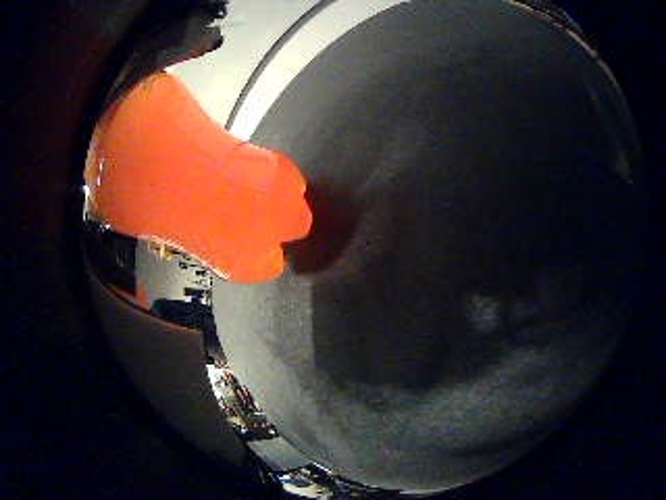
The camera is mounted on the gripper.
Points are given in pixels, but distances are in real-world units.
The Euclidean distance from pixel column 438, row 307 to pixel column 425, row 146 measures 7 cm.
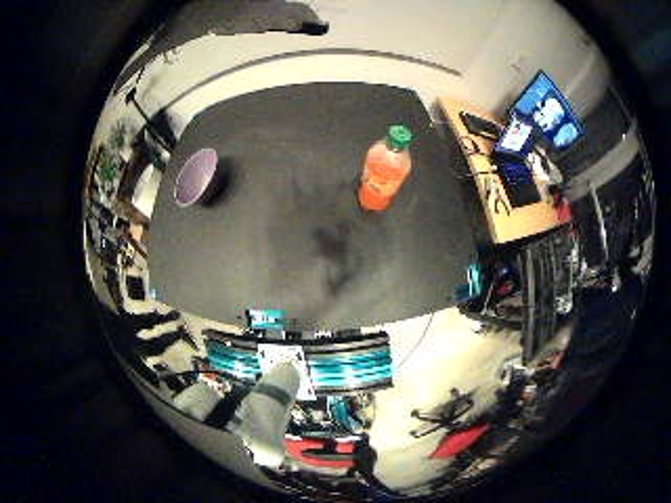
The Euclidean distance from pixel column 485, row 162 to pixel column 483, row 219 measures 58 cm.
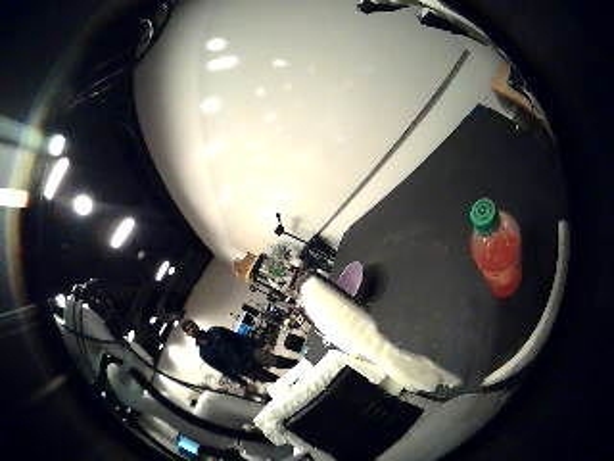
The Euclidean distance from pixel column 292, row 348 to pixel column 204, row 281 measures 390 cm.
